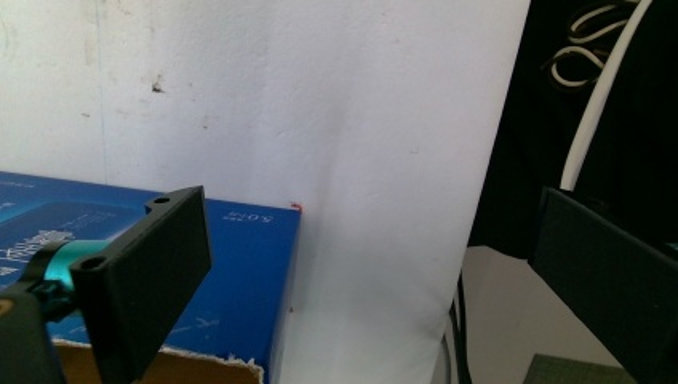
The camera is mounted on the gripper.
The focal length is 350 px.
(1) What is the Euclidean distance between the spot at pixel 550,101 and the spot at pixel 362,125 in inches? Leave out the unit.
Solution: 8.8
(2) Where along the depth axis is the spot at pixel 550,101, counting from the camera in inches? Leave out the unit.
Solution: 13.9
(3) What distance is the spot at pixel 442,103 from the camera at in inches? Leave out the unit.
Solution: 10.2
